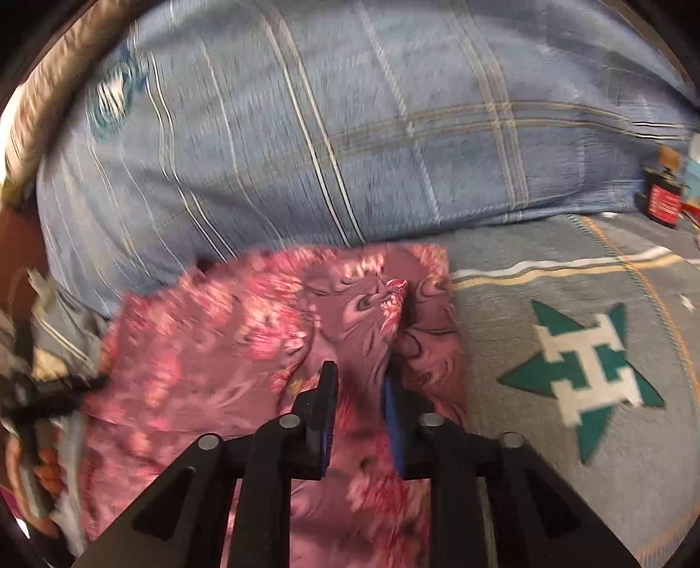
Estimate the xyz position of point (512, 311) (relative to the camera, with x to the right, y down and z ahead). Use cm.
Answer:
(8.5, 0.7, 12.5)

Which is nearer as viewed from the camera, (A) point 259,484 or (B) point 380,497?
(A) point 259,484

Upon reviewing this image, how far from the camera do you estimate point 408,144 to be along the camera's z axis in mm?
179

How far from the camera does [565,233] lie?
15.1cm

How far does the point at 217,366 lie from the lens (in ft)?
0.523

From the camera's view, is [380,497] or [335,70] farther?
[335,70]

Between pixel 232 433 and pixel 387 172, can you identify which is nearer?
pixel 232 433

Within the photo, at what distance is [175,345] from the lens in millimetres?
188

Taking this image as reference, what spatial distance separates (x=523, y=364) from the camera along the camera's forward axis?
0.106 meters

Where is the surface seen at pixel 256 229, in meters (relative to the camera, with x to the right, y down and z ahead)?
(-0.092, -0.066, 0.236)

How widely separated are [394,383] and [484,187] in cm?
17.5

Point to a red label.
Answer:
(663,196)

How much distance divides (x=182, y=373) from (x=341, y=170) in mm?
200

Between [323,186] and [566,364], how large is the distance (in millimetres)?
208

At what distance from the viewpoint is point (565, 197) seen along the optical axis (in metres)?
0.175

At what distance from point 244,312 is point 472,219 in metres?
0.191

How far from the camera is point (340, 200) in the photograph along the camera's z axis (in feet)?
0.687

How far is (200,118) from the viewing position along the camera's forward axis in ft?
0.596
